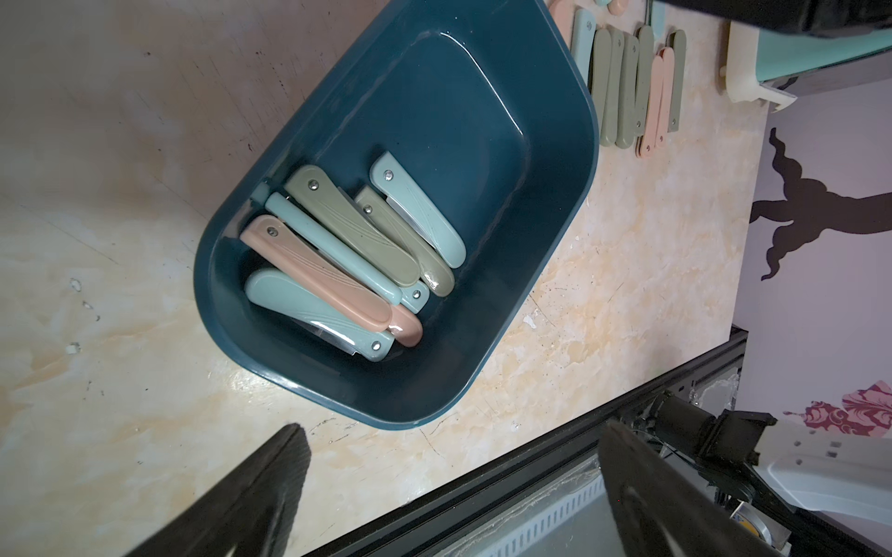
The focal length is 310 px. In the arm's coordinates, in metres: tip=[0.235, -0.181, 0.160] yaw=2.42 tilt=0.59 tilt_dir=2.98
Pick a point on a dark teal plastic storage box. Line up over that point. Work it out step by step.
Dark teal plastic storage box: pixel (456, 87)
Where the gripper would land: (355, 326)
Offset right in the image: about 0.085 m
Offset up in the image: about 0.151 m
Image right, in the arm's axes = (cos(yaw), sin(yaw)) = (cos(2.42), sin(2.42)) = (-0.751, 0.661)
Image up, in the arm's axes = (-sin(yaw), cos(yaw)) = (-0.661, -0.751)
Move = offset right * image right + offset up * image up = 0.085 * (-0.751, 0.661) + 0.151 * (-0.661, -0.751) = (-0.164, -0.057) m
Target = tip + move = (0.235, -0.181) + (-0.164, -0.057) = (0.071, -0.238) m
Distance to move = sqrt((-0.164)^2 + (-0.057)^2) = 0.174 m
Lined up before the move (within 0.02 m)? 0.174 >= 0.02, so no
